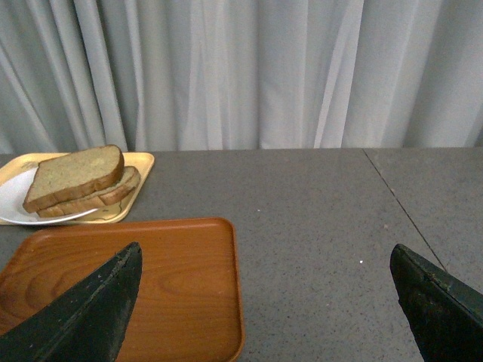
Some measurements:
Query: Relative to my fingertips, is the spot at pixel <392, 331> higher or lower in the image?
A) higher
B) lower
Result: B)
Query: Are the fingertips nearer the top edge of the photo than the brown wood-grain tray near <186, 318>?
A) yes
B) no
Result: A)
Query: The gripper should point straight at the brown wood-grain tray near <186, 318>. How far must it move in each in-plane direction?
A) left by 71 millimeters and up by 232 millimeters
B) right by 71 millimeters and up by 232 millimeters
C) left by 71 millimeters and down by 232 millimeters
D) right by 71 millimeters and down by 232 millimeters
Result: C)
